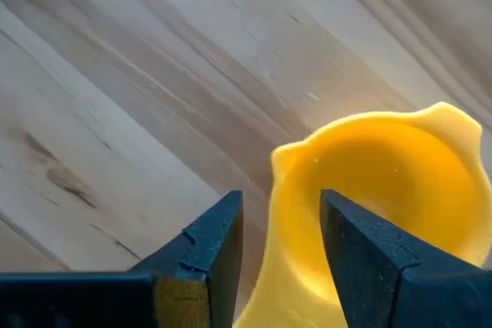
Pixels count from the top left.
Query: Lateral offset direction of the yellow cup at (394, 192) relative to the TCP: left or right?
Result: Right
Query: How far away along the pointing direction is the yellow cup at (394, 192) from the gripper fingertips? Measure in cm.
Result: Roughly 2.9cm
